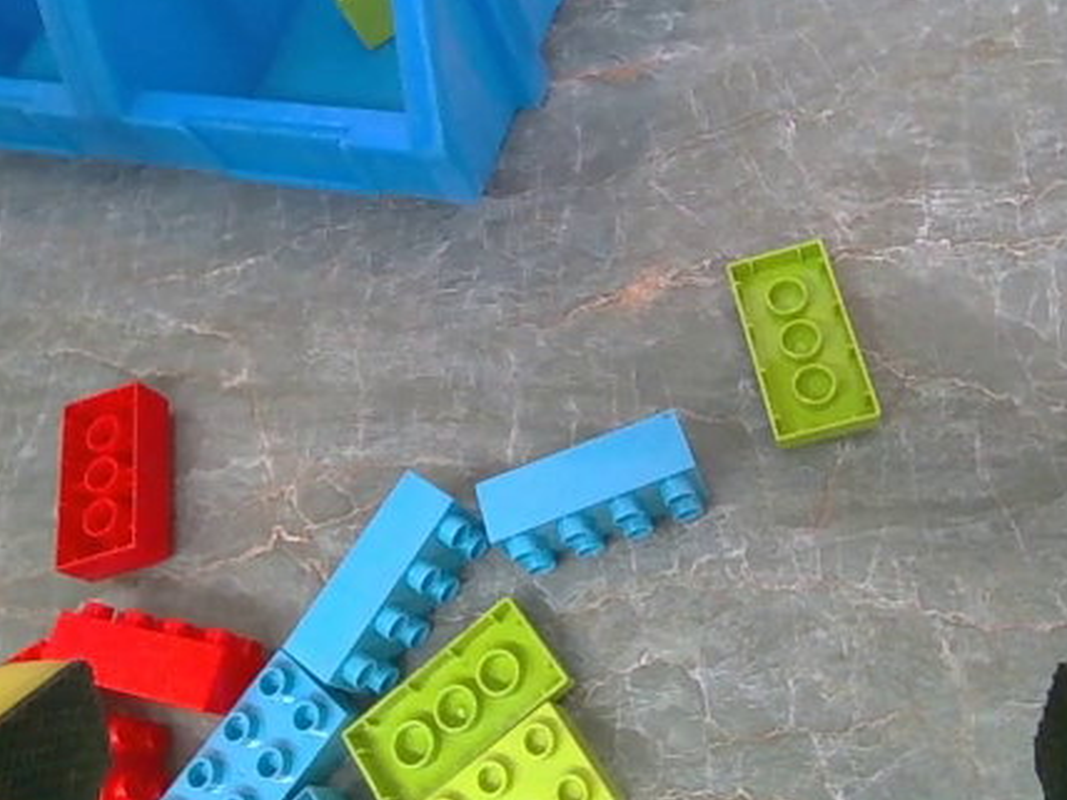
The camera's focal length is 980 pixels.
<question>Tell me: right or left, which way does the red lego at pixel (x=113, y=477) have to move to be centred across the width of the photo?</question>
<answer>right</answer>
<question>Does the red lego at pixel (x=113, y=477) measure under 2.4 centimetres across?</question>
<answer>no</answer>
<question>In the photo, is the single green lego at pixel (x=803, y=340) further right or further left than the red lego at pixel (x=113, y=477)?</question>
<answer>right</answer>
